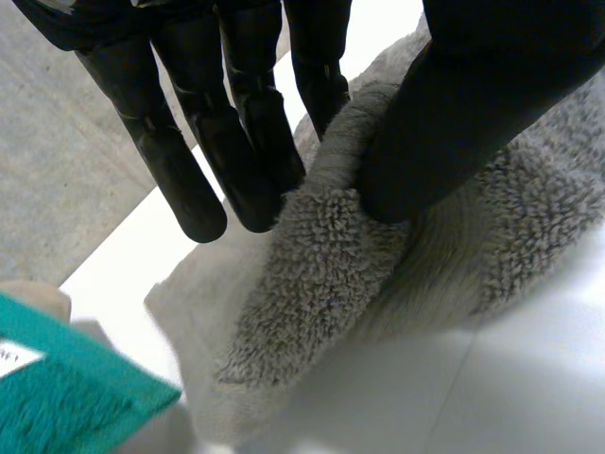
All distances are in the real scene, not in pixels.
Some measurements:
The point at (24, 272) is how far from the point at (96, 180)? -> 15.4 centimeters
How much is the distance from the point at (16, 200) to the point at (37, 110)? -> 12.1 centimeters
In this picture, how far from the camera is the point at (80, 164)? -> 51.6 centimeters
What's the distance to the point at (37, 110) from the camera position? -> 48.2 centimeters
Tell me how far into the scene the point at (24, 272) sits, measured from the camera. -> 48.5 centimeters
What distance separates the point at (80, 164) from the point at (378, 15)? -> 44.7 centimeters
